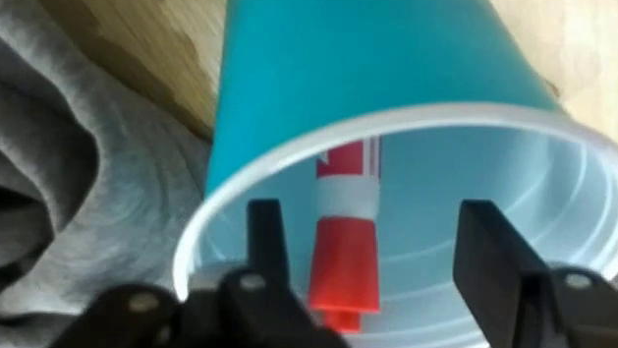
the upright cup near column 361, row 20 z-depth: 14.2 cm
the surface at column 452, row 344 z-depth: 18.8 cm
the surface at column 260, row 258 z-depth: 13.7 cm
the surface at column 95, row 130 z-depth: 17.2 cm
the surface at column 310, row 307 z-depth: 18.3 cm
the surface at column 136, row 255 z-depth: 19.7 cm
